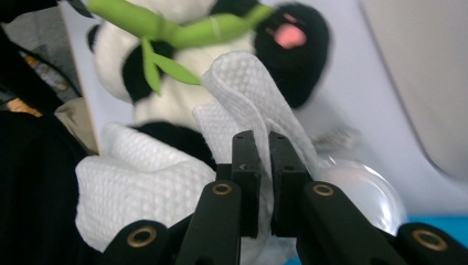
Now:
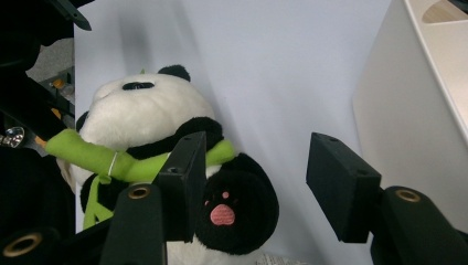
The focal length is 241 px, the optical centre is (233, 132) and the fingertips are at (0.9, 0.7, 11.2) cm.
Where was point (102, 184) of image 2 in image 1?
[153, 41]
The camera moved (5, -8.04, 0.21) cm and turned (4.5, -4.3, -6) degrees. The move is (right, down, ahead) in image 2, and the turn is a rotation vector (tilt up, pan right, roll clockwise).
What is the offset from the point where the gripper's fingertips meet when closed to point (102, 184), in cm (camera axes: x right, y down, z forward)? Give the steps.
Same point in image 1: (153, 41)
Lens distortion: small
Corrected for the turn = (153, 41) rotated by (-4.5, 4.3, 6) degrees = (183, 57)
Parallax in y = 57 - 184 = -127 px
Pixels from centre = 57 - 132 = -75 px
Depth = (focal length * move down - pixels from centre * move ahead) / parallax = (241 * (-8.04) - (-75) * 0.21) / (-127) = (-1937.64 - (-15.75)) / (-127) = -1921.89 / (-127) = 15.1 cm
Right of the camera = (x - centre x) * depth / focal length = (102 - 233) * 15.1 / 241 = -8.2 cm
Down from the camera = (y - centre y) * depth / focal length = (184 - 132) * 15.1 / 241 = 3.3 cm
Offset = (right, down, depth) - fingertips = (-8.2, 3.3, 15.1) - (0.9, 0.7, 11.2) = (-9.1, 2.6, 3.9) cm
Between the fingers? no
